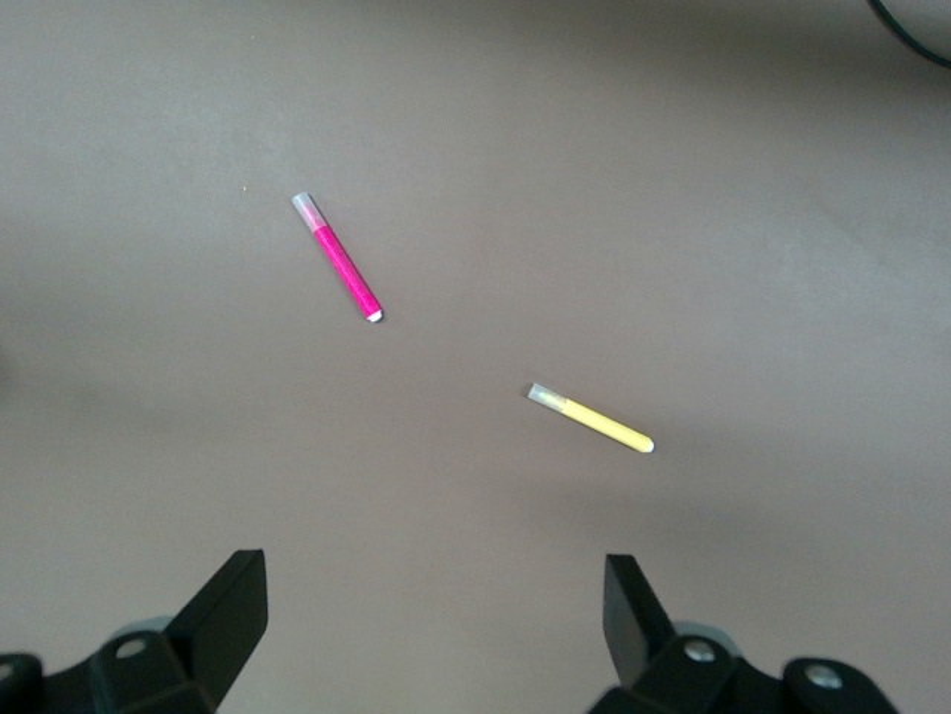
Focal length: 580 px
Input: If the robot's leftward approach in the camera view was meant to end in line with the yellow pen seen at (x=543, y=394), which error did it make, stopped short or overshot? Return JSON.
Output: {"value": "overshot"}
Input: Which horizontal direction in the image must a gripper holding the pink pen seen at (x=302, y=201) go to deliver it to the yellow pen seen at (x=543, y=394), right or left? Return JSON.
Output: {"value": "right"}
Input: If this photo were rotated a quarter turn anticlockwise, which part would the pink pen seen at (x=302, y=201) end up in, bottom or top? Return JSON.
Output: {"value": "bottom"}
